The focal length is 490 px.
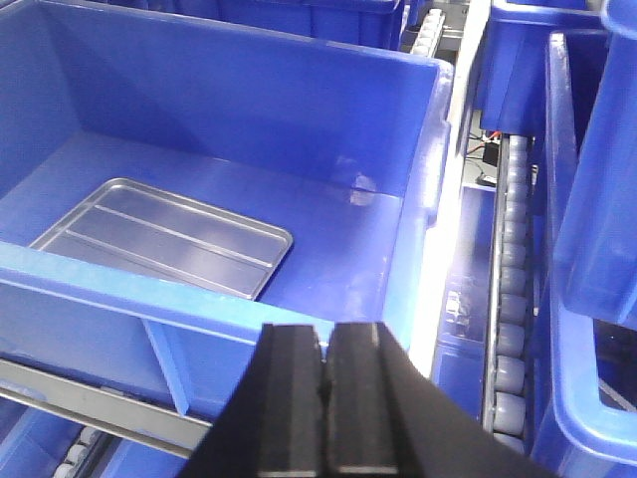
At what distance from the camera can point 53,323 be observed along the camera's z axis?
13.10 inches

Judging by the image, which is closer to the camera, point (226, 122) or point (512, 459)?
point (512, 459)

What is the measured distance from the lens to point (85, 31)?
55.8 centimetres

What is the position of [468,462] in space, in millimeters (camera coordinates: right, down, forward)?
(20, 32, 66)

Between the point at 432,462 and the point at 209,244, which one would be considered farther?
the point at 209,244

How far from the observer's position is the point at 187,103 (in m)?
0.585

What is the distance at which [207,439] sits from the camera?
0.075 meters

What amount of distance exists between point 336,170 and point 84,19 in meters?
0.328

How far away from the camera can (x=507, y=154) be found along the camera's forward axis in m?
0.670

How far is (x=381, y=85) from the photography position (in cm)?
50.3

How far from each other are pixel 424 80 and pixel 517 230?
0.211 metres

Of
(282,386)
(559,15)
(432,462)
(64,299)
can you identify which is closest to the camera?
(432,462)

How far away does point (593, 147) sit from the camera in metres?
0.238

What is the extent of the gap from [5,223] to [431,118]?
462 mm

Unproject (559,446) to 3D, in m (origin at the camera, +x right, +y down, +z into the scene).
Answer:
(0.135, 0.125, 0.274)

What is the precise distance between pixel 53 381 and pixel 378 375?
38.6 centimetres

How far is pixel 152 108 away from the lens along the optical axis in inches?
23.76
